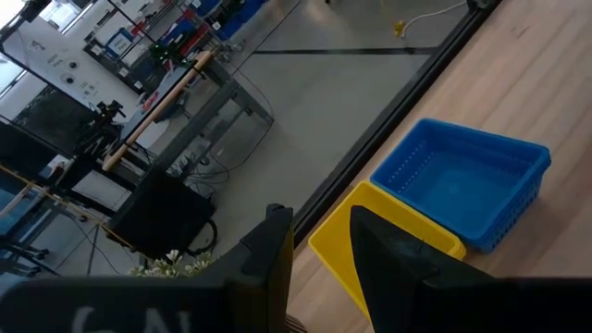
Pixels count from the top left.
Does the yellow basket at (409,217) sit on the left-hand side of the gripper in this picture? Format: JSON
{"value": false}
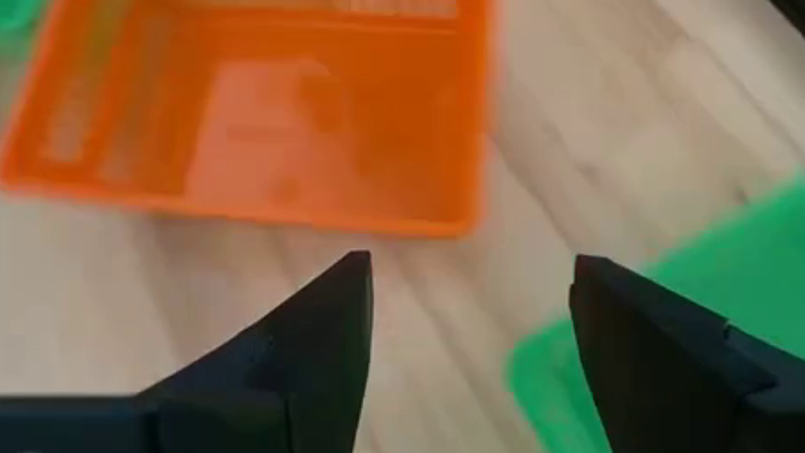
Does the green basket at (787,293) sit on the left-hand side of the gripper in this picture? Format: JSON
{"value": false}
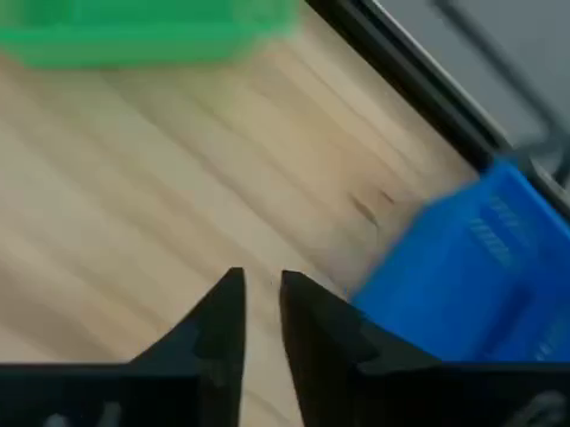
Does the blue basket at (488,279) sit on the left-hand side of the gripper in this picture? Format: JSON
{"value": false}
